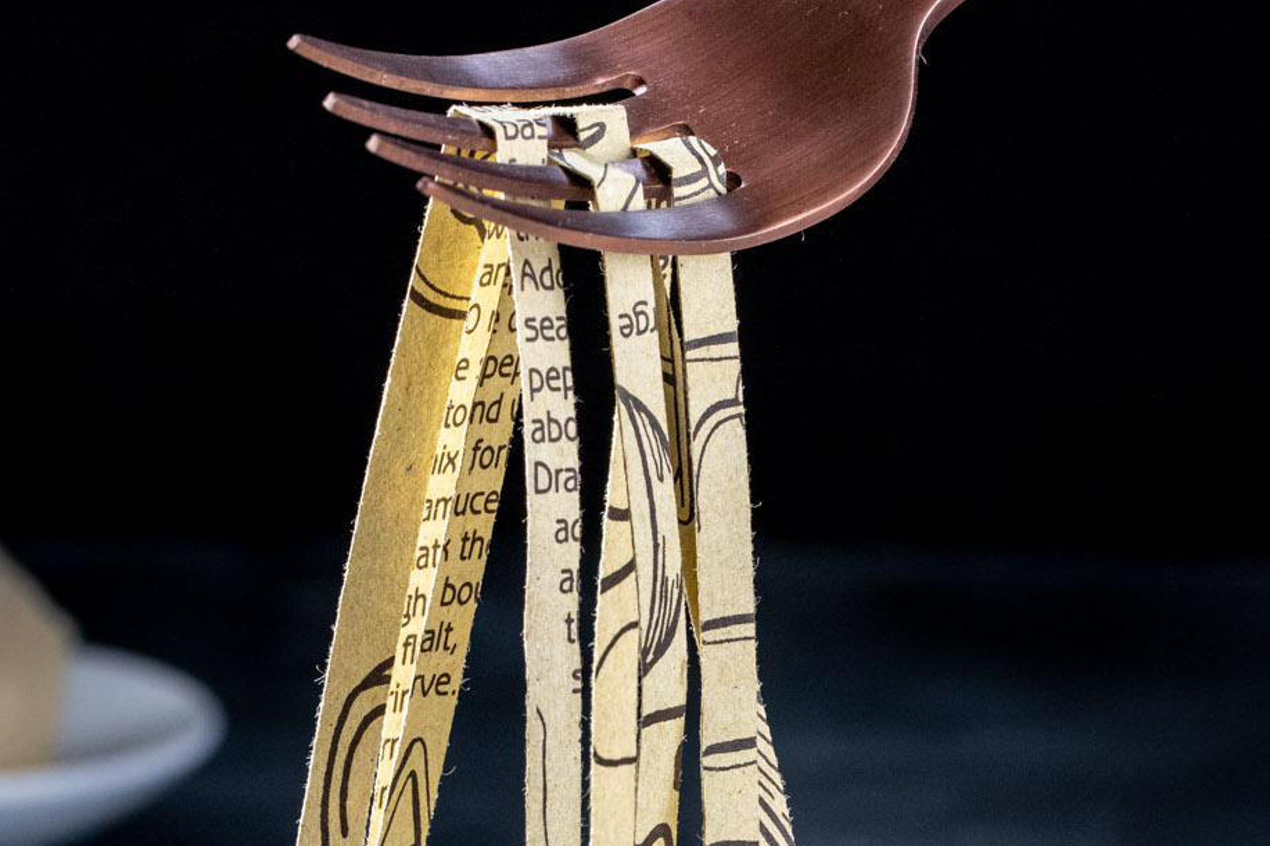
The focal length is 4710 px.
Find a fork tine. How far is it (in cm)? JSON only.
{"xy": [485, 70], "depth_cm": 52.8}
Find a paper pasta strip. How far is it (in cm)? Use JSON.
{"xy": [546, 841], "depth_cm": 51.8}
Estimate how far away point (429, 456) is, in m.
0.530
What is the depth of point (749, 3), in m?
0.535
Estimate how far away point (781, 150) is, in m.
0.525
